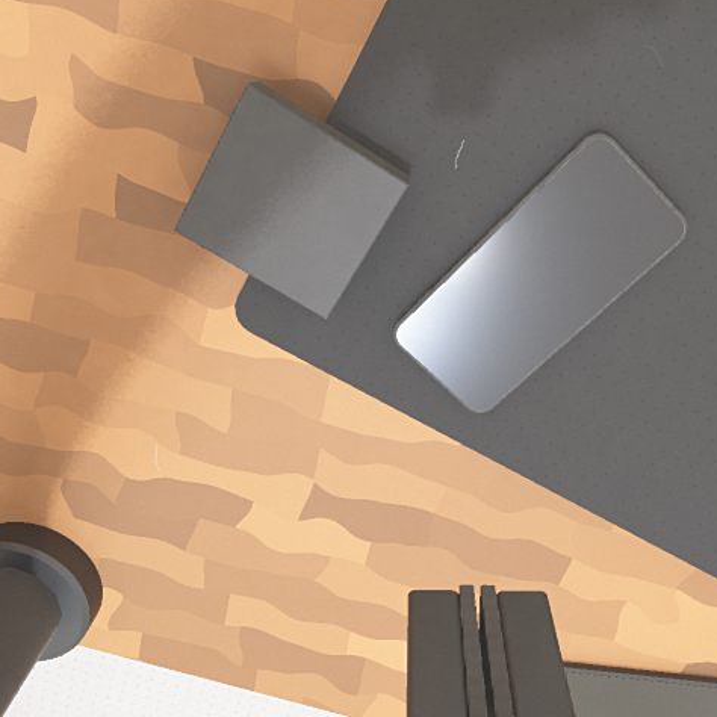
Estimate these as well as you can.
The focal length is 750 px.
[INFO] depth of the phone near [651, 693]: 19 in.
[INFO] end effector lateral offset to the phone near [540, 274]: Right by 2 in.
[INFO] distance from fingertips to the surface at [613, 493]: 13 in.
